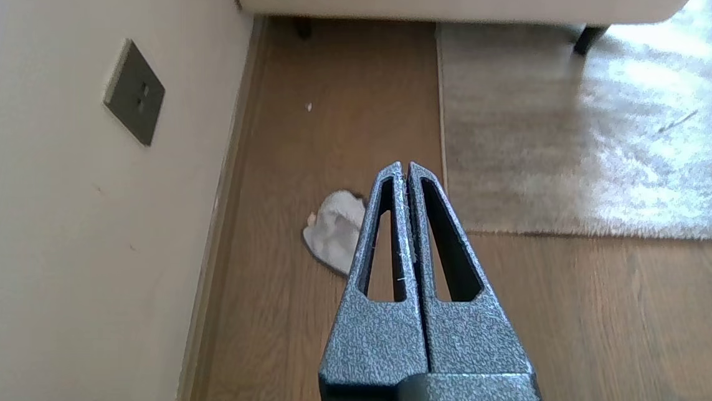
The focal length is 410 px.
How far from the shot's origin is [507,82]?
2.916ft

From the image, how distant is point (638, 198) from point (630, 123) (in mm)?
180

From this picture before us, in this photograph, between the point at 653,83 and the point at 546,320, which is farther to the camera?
the point at 653,83

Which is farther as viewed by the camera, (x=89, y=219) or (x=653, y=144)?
(x=653, y=144)

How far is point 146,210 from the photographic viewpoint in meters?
0.487

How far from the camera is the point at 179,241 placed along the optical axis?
0.578 meters

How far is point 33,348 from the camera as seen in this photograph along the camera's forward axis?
1.076ft

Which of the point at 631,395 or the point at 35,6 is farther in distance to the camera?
the point at 631,395

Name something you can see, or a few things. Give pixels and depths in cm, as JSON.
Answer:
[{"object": "floor", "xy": [345, 123], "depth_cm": 86.1}, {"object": "wall", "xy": [65, 217], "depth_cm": 35.4}]

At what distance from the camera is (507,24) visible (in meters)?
0.956

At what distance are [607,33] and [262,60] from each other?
819 mm

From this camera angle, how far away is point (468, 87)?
2.900 ft

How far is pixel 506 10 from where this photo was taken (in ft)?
2.466

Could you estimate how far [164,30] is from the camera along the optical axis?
0.507 meters

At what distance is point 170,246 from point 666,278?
83.6cm

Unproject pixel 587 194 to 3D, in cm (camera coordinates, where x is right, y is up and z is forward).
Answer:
(45.4, 1.2, 77.6)

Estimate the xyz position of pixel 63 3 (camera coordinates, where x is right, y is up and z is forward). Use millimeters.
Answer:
(-242, 164, 343)

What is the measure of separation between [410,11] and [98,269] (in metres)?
0.666
